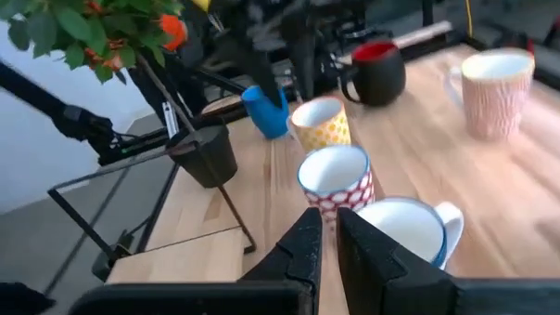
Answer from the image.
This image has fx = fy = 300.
If I crop the image to keep only what lies right of the gripper, will the handle @ (x=450, y=214) still be in the crop? -> yes
A speaker who always confuses left and right asks for 'the left one' of the handle @ (x=450, y=214) and the red-and-white patterned mug @ (x=335, y=177) in this picture. Which do they actually want, the red-and-white patterned mug @ (x=335, y=177) or the handle @ (x=450, y=214)? -> the handle
